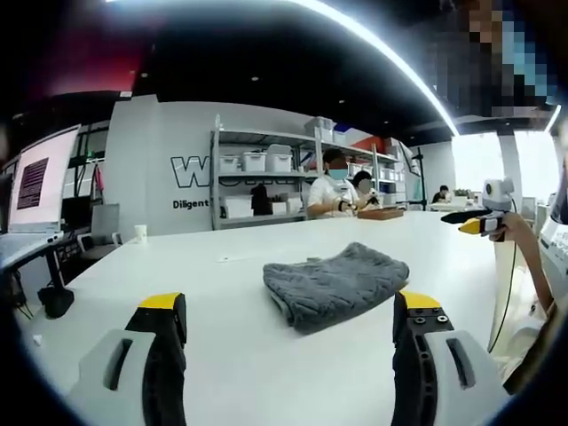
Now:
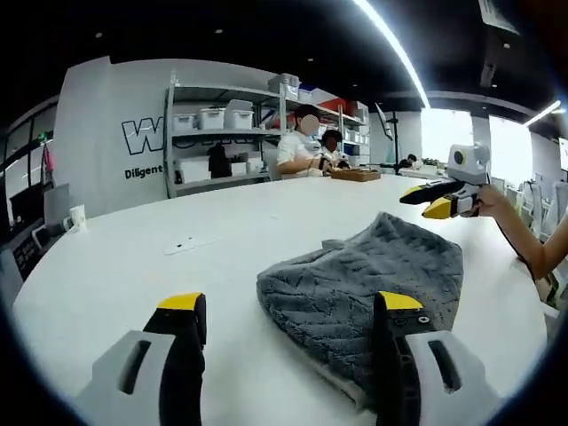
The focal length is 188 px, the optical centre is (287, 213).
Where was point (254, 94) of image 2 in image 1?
[291, 138]
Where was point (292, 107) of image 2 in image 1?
[327, 150]
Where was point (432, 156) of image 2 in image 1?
[464, 187]
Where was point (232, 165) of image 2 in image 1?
[274, 204]
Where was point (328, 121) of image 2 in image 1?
[364, 160]
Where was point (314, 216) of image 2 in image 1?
[321, 247]
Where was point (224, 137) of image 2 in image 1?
[266, 178]
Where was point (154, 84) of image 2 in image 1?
[199, 125]
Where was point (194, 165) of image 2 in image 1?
[238, 202]
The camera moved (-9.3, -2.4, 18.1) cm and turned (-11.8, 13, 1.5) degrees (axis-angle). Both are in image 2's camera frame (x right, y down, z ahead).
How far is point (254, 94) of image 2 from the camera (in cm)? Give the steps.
In image 1: (291, 138)
Lens distortion: too large to triangulate
Estimated depth ≈ 217.1 cm
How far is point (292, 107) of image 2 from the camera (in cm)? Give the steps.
In image 1: (327, 150)
Lens distortion: too large to triangulate
Estimated depth ≈ 274.6 cm
